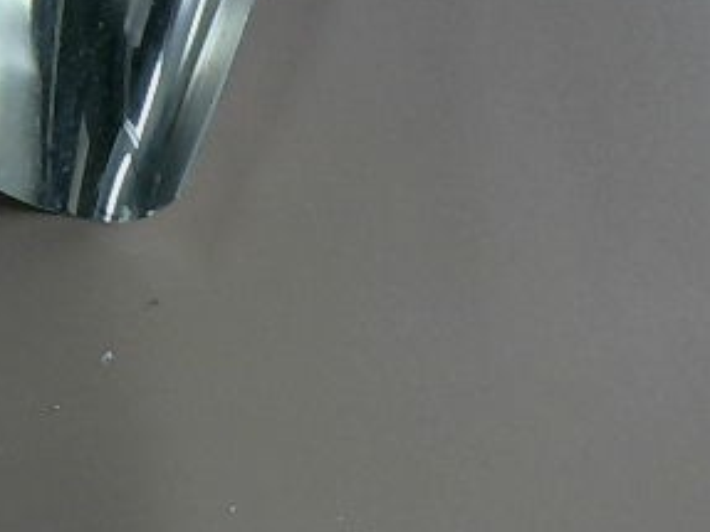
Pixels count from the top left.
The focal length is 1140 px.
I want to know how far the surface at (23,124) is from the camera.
It's roughly 31.5 centimeters from the lens.

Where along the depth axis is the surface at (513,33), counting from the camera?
Looks like 33.0 centimeters.

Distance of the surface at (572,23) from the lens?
It's 32.9 centimeters away.

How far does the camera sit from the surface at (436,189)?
Depth: 33.0 centimeters.

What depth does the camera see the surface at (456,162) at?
33.0 centimeters or so.

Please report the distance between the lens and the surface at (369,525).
The depth is 33.0 centimeters.

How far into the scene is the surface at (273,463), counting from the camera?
Somewhere near 33.1 centimeters.

